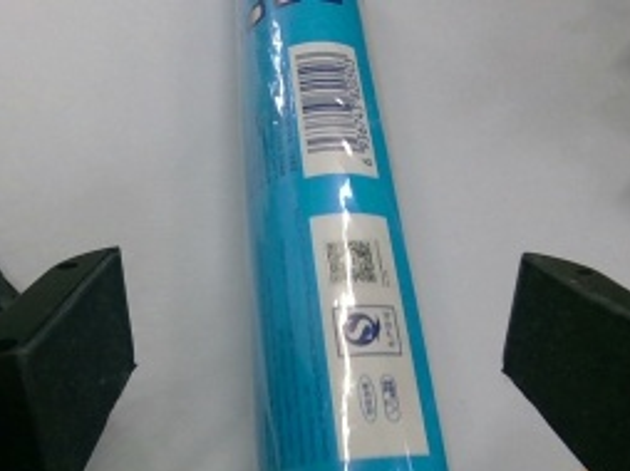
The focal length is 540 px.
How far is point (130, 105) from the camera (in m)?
0.256
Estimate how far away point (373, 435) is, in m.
0.146
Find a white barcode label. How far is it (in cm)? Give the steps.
Location: (323, 68)
Edge pixels: (299, 115), (366, 107)
Span in pixels = sqrt((366 - 299)^2 + (115 - 107)^2) = 67 px
Real span: about 2.4 cm
Depth = focal length * real span / span in pixels = 540 * 2.4 / 67 = 19.3 cm
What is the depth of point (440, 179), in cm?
24.7
